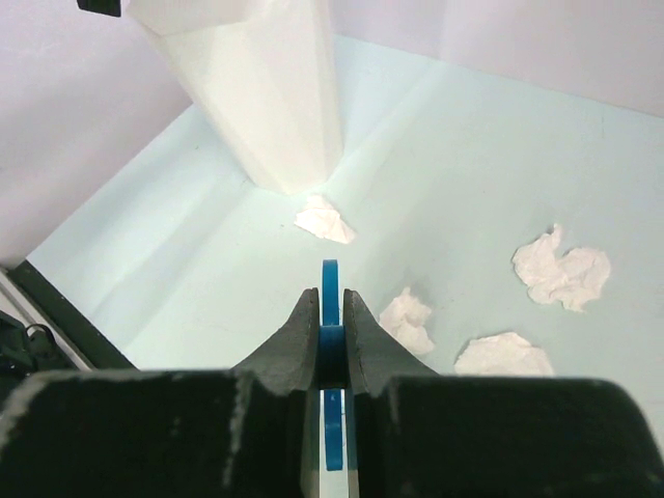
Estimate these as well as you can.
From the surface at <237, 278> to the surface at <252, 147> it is 0.182 m.
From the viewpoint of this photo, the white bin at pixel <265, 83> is 0.443 m away.
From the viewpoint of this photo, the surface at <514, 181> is 0.563 m away.
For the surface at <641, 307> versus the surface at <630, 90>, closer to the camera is the surface at <641, 307>.
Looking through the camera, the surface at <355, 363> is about 0.083 m away.
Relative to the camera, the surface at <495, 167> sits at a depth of 0.581 m.
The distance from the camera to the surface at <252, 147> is 0.533 m.
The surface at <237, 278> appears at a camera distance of 0.574 m.
